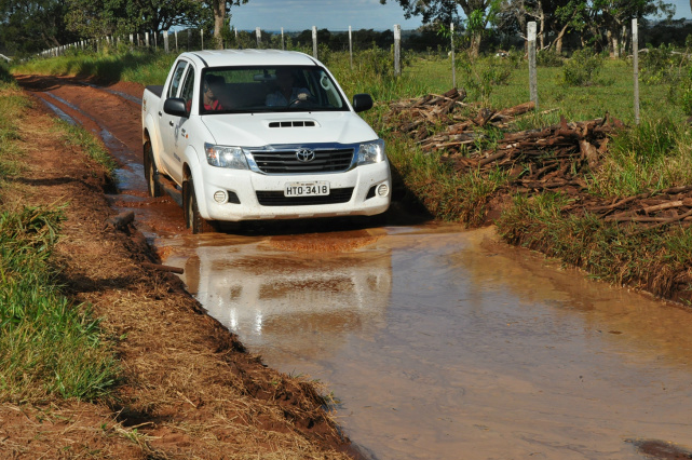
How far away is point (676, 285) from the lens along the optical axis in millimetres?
6897

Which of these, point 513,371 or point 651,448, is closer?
point 651,448

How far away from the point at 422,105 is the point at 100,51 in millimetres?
38740

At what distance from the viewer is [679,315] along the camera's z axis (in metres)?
6.58

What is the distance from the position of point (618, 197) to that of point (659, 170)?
0.60 m

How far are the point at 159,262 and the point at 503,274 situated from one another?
10.1 feet

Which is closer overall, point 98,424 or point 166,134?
point 98,424

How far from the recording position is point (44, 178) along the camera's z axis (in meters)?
11.1

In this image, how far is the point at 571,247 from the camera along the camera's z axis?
7925 millimetres

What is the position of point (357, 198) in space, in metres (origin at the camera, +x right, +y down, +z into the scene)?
(0.12, -0.31, 8.86)

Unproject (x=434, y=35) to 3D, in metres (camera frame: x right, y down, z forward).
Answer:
(6.34, -13.95, 64.82)

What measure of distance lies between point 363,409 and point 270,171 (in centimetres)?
410

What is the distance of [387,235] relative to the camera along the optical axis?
926 cm

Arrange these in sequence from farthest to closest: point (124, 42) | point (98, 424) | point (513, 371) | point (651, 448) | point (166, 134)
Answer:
point (124, 42), point (166, 134), point (513, 371), point (651, 448), point (98, 424)

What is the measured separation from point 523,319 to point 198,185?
3.64m

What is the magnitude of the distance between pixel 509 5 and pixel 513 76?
2650cm

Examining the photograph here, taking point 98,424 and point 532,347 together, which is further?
point 532,347

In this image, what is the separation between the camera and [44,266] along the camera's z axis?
590 cm

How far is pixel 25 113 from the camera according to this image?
1909cm

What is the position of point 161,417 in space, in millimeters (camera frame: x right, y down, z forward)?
(-839, 851, 4146)

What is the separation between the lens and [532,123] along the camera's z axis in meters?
11.7

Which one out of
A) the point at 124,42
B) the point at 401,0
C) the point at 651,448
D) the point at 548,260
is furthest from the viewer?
the point at 401,0

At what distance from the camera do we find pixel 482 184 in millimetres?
9911
